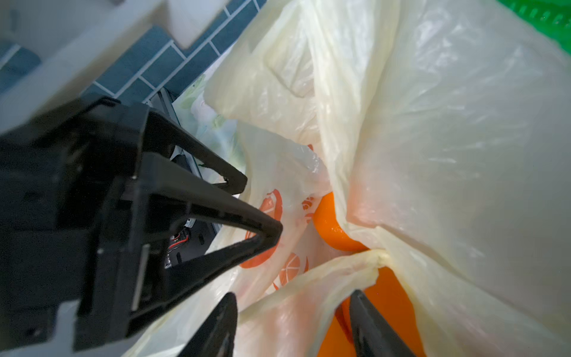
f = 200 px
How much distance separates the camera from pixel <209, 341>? ~6.6 cm.
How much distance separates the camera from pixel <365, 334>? ~7.4 cm.
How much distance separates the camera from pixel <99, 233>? ~6.8 cm.
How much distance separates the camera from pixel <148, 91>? ~44.5 cm.
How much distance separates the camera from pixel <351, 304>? ~8.7 cm.
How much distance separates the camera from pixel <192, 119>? ~38.0 cm.
